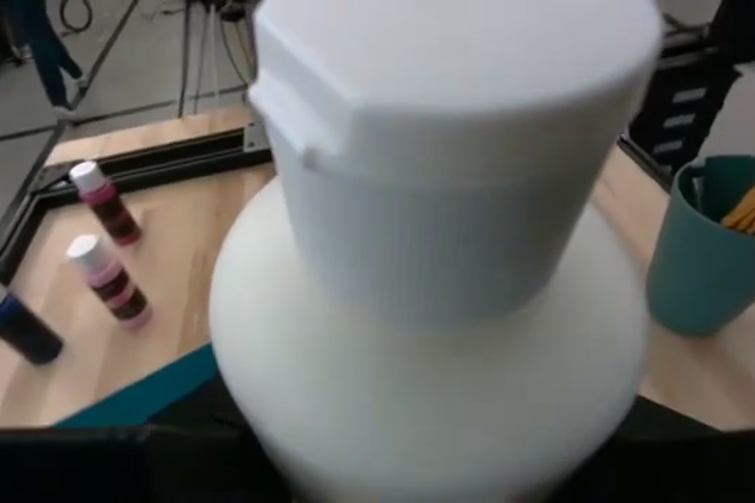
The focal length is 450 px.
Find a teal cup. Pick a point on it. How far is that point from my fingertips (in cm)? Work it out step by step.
Where the fingertips would meet: pixel (394, 334), depth ≈ 11.0 cm
Teal cup: pixel (716, 266), depth ≈ 29.0 cm
Ahead = object depth − fingertip depth = 29.0 − 11.0 = 18.0 cm
Right of the fingertips ≈ 22.6 cm
Down from the fingertips ≈ -1.2 cm
Total distance = √(ahead² + right² + down²) = √(18.0² + 22.6² + (-1.2)²) = 28.9 cm
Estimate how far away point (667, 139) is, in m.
0.66
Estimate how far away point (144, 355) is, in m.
0.42
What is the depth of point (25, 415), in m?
0.39
